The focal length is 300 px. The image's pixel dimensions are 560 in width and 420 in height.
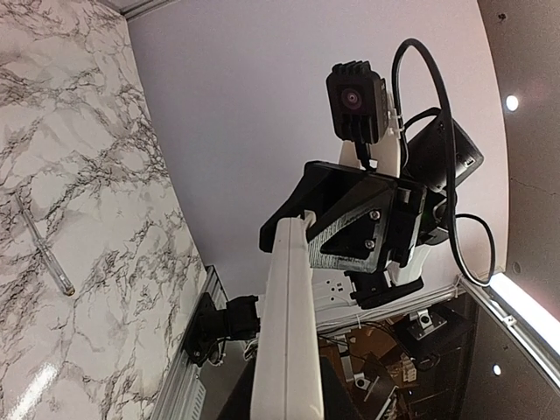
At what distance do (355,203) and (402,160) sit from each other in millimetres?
66

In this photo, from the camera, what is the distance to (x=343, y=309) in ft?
2.72

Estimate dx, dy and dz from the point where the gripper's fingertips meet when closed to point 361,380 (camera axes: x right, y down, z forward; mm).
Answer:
(255, 496, 772)

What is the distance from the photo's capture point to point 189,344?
0.52 metres

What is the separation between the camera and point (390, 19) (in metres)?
0.60

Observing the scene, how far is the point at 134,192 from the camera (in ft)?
1.62

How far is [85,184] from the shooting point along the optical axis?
0.35 metres

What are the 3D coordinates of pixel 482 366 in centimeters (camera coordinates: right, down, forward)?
(247.6, 188.2, 281.4)

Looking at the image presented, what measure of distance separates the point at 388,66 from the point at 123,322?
2.512 ft

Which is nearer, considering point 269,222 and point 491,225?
point 269,222

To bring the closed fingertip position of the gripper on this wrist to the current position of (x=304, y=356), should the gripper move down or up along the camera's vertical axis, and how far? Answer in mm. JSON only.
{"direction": "up", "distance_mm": 17}

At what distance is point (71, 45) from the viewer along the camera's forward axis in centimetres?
34.0

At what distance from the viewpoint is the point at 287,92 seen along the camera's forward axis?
659mm

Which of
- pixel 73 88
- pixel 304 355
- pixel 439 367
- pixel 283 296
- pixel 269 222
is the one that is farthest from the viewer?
pixel 439 367

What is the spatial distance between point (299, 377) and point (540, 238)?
2.38m

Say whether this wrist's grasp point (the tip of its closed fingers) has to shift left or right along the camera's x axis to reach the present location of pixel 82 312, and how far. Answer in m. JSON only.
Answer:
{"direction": "left", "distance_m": 0.249}

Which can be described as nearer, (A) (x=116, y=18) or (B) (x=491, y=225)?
(A) (x=116, y=18)

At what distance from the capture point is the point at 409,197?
19.6cm

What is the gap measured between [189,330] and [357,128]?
521mm

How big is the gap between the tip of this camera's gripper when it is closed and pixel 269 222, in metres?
0.09

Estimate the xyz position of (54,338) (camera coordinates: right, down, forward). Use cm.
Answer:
(-24.8, 13.1, 23.2)

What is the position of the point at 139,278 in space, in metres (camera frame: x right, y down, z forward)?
(-0.240, 0.103, 0.440)

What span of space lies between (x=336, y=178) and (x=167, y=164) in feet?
1.97

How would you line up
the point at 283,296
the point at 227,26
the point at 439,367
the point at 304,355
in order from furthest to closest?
1. the point at 439,367
2. the point at 227,26
3. the point at 283,296
4. the point at 304,355

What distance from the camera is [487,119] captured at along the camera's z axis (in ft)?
2.21

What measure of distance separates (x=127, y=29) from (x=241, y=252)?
651mm

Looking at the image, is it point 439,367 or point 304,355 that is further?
point 439,367
